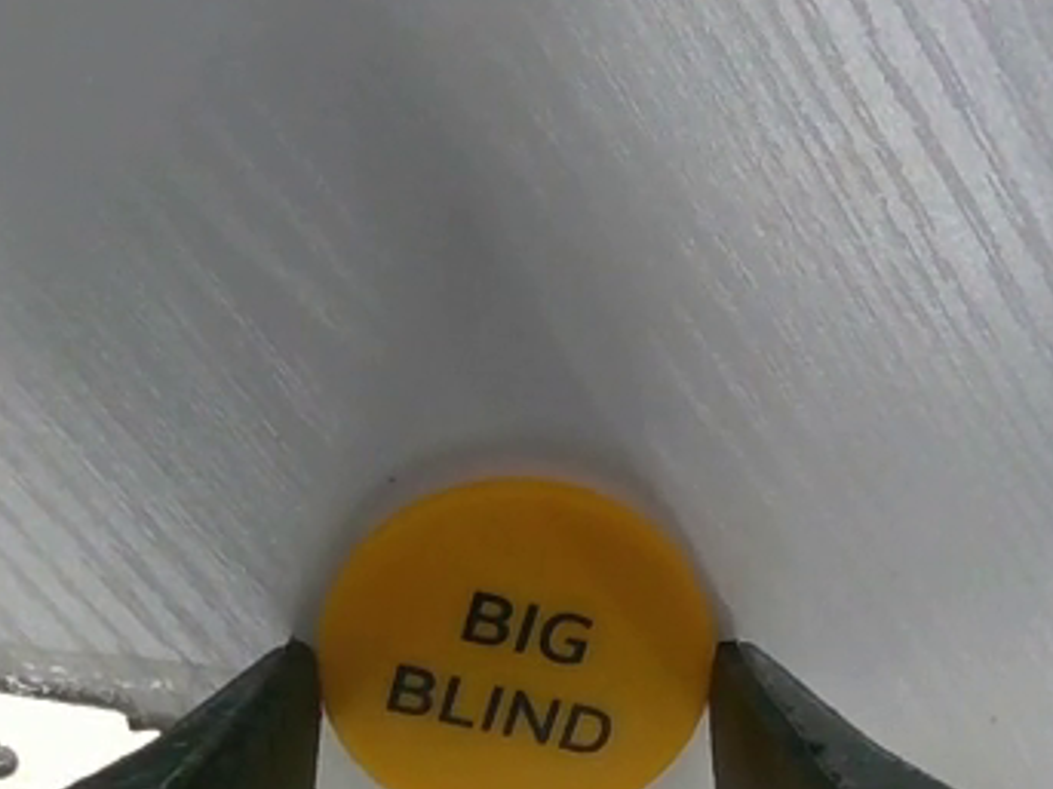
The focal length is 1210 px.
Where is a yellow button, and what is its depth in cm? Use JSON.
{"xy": [517, 630], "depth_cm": 14.1}
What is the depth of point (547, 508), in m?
0.136
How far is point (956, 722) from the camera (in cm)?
15.5
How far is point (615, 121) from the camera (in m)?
0.122
